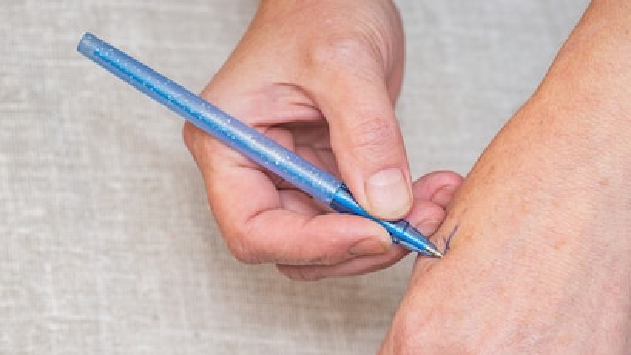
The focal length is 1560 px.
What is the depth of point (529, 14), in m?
0.63
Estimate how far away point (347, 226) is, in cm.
51.0
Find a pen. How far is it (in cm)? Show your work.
Pixel: (246, 139)
Opposite edges: (82, 40), (440, 256)
Apparent size = sqrt((440 - 82)^2 + (256 - 40)^2) = 418 px
Actual size ≈ 14.2 cm
Distance from the camera = focal length * actual size / apparent size = 1560 * 14.2 / 418 = 53.0 cm
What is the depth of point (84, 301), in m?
0.56
